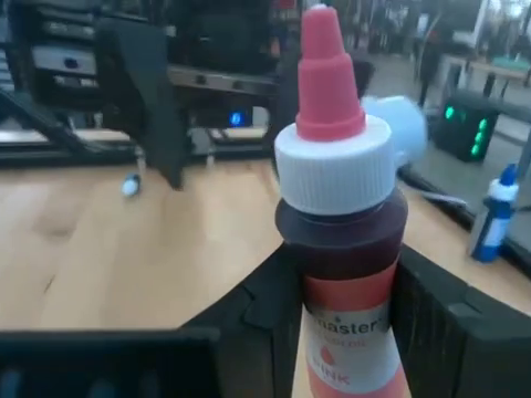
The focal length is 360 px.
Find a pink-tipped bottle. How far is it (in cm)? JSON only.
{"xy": [341, 153], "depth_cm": 7.5}
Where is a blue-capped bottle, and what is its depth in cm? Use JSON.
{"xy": [488, 232], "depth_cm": 40.8}
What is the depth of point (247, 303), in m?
0.066
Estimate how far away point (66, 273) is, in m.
0.334
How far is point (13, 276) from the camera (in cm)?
32.3
